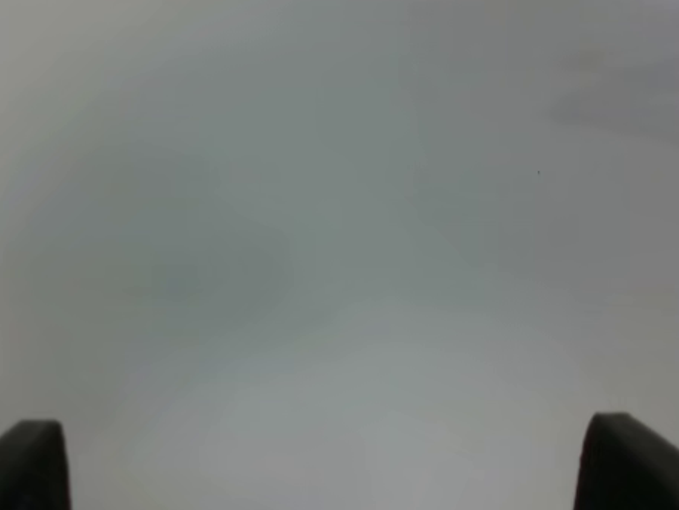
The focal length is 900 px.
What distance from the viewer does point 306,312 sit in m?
0.369

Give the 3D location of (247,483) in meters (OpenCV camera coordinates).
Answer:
(-0.034, 0.084, 0.332)

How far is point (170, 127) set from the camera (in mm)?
415

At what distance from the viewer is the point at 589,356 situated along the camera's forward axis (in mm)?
363

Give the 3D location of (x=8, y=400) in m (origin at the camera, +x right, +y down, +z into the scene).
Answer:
(-0.128, 0.056, 0.346)

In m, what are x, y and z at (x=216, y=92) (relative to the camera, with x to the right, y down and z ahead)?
(-0.059, -0.077, 0.427)

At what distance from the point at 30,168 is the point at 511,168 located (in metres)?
0.216

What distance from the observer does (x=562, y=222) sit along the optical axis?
1.291 ft

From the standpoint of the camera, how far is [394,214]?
39.3 cm

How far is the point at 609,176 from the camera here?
40.6 cm

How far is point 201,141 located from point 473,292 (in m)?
0.140

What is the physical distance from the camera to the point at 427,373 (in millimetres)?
357

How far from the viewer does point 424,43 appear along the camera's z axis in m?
0.447

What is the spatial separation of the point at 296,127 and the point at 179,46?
3.09 inches

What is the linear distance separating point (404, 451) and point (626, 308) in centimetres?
10.9

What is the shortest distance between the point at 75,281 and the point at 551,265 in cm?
19.9

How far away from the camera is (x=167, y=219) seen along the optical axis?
38.9 cm

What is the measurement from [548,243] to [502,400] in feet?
0.246
